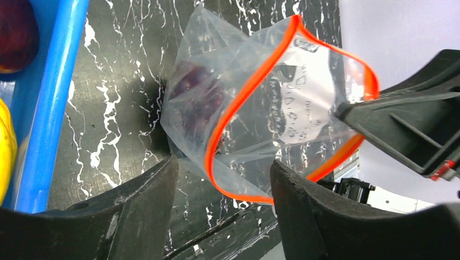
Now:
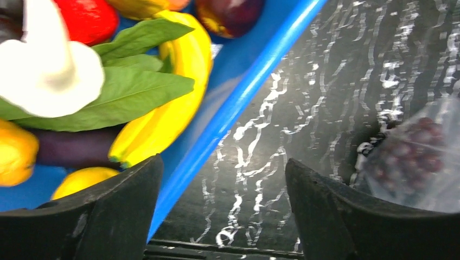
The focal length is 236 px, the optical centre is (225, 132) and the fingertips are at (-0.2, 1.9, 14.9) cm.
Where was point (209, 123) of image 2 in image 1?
[22, 177]
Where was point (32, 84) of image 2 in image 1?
out of view
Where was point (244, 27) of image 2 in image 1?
[22, 55]
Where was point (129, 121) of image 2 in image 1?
out of view
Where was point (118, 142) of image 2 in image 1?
out of view
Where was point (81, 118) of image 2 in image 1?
out of view
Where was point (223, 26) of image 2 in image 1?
out of view
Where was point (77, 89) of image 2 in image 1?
out of view
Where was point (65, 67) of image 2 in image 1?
out of view
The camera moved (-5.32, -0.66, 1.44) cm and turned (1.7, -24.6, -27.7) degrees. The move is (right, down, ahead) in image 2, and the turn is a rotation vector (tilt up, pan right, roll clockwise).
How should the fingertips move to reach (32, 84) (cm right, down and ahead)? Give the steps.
Same point in image 1: out of view, so can't triangulate
Estimated depth ≈ 18.3 cm
Right of the camera ≈ -15.3 cm
Down from the camera ≈ -3.8 cm
Offset = (right, down, depth) - fingertips = (-15.3, -3.8, 18.3) - (-0.2, 1.9, 14.9) = (-15.1, -5.7, 3.4) cm
Between the fingers? no
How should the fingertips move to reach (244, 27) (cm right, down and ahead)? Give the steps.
Same point in image 1: (22, 55)
Lens distortion: small
With the camera's turn undone = (22, 55) rotated by (-1.7, 24.6, 27.7) degrees = (197, 28)
Disparity in x = 197 - 244 = -47 px
Pixels from centre = 197 - 225 = -28 px
Depth = (focal length · move right - pixels from centre · move ahead) / disparity = (236 · (-5.32) - (-28) · 1.44) / (-47) = (-1255.52 - (-40.32)) / (-47) = -1215.2 / (-47) = 25.9 cm
Right of the camera = (x - centre x) · depth / focal length = (244 - 225) · 25.9 / 236 = 2.1 cm
Down from the camera = (y - centre y) · depth / focal length = (27 - 132) · 25.9 / 236 = -11.5 cm
Offset = (right, down, depth) - fingertips = (2.1, -11.5, 25.9) - (-0.2, 1.9, 14.9) = (2.3, -13.4, 11.0) cm
Between the fingers? no
